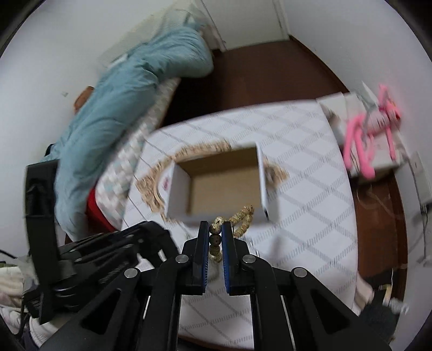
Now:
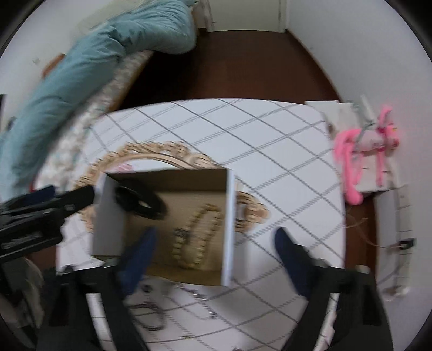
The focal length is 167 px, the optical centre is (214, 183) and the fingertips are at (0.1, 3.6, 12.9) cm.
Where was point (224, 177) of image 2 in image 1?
[254, 152]
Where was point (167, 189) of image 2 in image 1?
[216, 170]
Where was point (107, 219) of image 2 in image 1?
[176, 196]
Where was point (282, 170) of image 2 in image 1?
[295, 149]
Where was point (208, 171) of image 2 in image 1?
[244, 150]
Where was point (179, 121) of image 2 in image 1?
[219, 127]
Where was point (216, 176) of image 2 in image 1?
[249, 154]
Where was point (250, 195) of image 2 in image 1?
[274, 166]
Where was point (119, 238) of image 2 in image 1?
[184, 209]
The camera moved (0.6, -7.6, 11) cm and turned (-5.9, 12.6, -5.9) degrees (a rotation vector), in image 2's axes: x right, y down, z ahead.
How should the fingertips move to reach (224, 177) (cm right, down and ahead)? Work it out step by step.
In image 1: (254, 152)
Lens distortion: small
With the camera's turn undone = (254, 152) rotated by (5.9, -12.6, 5.9) degrees = (221, 137)
Parallax in y = 137 - 177 = -40 px
Pixels from centre = 137 - 183 = -46 px
Depth = (focal length × move down - pixels from centre × move ahead) / parallax = (167 × (-7.6) - (-46) × 11) / (-40) = (-1269.2 - (-506)) / (-40) = -763.2 / (-40) = 19.1 cm
Right of the camera = (x - centre x) × depth / focal length = (224 - 214) × 19.1 / 167 = 1.1 cm
Down from the camera = (y - centre y) × depth / focal length = (177 - 183) × 19.1 / 167 = -0.7 cm
From the fingertips = (right, down, depth) - fingertips = (1.1, -0.7, 19.1) - (0.1, 3.6, 12.9) = (1.0, -4.3, 6.2) cm
Between the fingers? no
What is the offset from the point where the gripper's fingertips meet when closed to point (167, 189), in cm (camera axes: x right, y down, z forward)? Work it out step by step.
In image 1: (216, 170)
Lens distortion: small
With the camera's turn undone = (216, 170) rotated by (5.9, -12.6, 5.9) degrees = (181, 150)
Parallax in y = 150 - 189 = -39 px
Pixels from centre = 150 - 183 = -33 px
Depth = (focal length × move down - pixels from centre × move ahead) / parallax = (167 × (-7.6) - (-33) × 11) / (-39) = (-1269.2 - (-363)) / (-39) = -906.2 / (-39) = 23.2 cm
Right of the camera ≈ -6.8 cm
Down from the camera ≈ 0.8 cm
From the fingertips = (right, down, depth) - fingertips = (-6.8, 0.8, 23.2) - (0.1, 3.6, 12.9) = (-6.9, -2.8, 10.3) cm
Between the fingers? no
